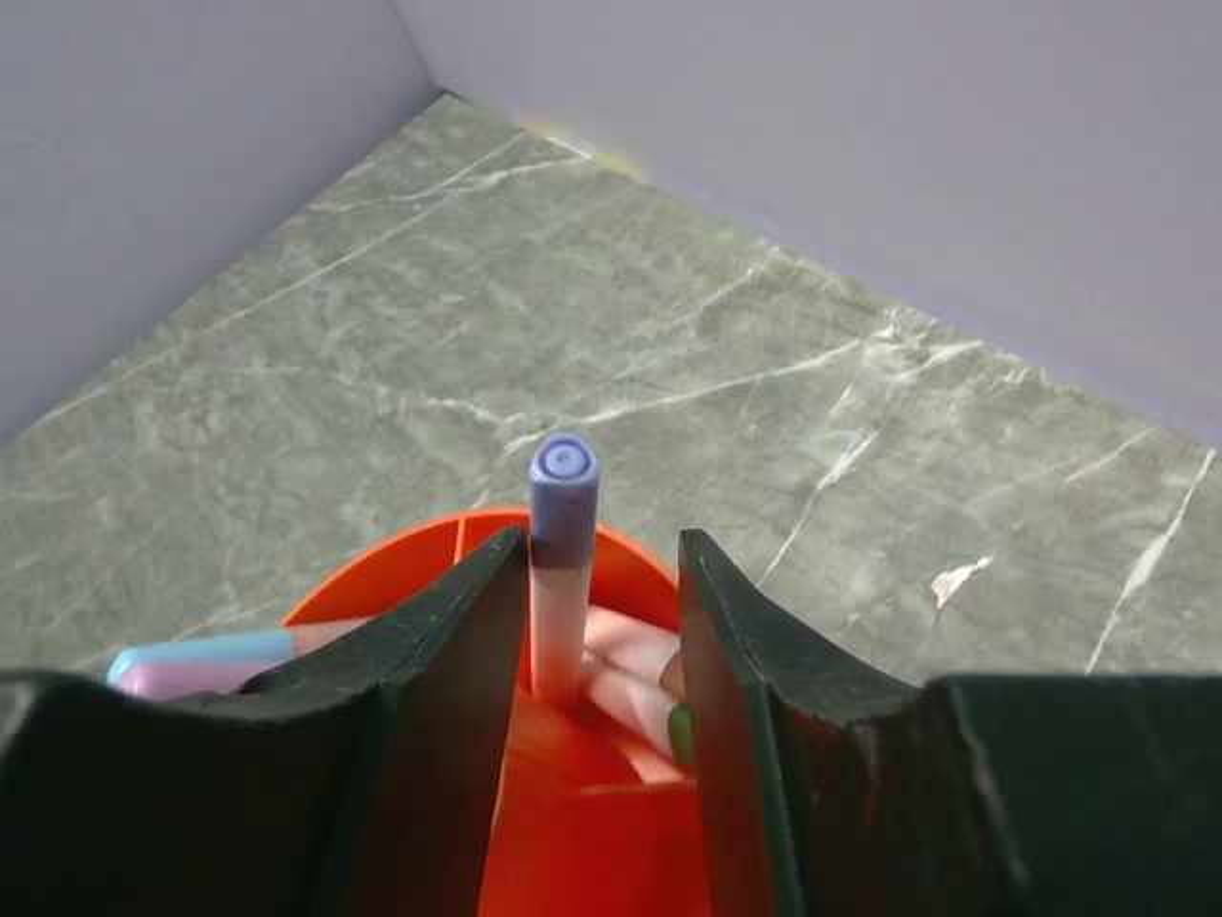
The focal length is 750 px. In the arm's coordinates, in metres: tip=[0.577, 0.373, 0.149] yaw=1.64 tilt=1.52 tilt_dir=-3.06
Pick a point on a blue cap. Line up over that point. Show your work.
Blue cap: pixel (566, 472)
Spot straight below the gripper: (598, 547)
Gap right in the image ≈ 0.004 m
Gap up in the image ≈ 0.000 m
Image right, in the arm's axes = (cos(yaw), sin(yaw)) = (cos(1.64), sin(1.64)) = (-0.069, 0.998)
Image up, in the arm's axes = (-sin(yaw), cos(yaw)) = (-0.998, -0.069)
Move = gap right × image right + gap up × image up = 0.004 × (-0.069, 0.998) + 0.000 × (-0.998, -0.069) = (0.000, 0.004) m
Target = tip + move = (0.577, 0.373) + (0.000, 0.004) = (0.577, 0.377) m
Length of the move = √(0.000² + 0.004²) = 0.004 m
Lined up before moving (within 0.02 m)? 0.004 < 0.02, so yes
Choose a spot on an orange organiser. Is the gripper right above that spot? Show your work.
Orange organiser: pixel (592, 835)
Spot straight below the gripper: (598, 547)
Gap right in the image ≈ -0.012 m
Gap up in the image ≈ -0.046 m
Image right, in the arm's axes = (cos(yaw), sin(yaw)) = (cos(1.64), sin(1.64)) = (-0.069, 0.998)
Image up, in the arm's axes = (-sin(yaw), cos(yaw)) = (-0.998, -0.069)
Move = gap right × image right + gap up × image up = -0.012 × (-0.069, 0.998) + (-0.046) × (-0.998, -0.069) = (0.047, -0.009) m
Target = tip + move = (0.577, 0.373) + (0.047, -0.009) = (0.624, 0.364) m
Length of the move = √(0.047² + (-0.009)²) = 0.048 m
Lined up (within 0.02 m)? 0.048 ≥ 0.02, so no
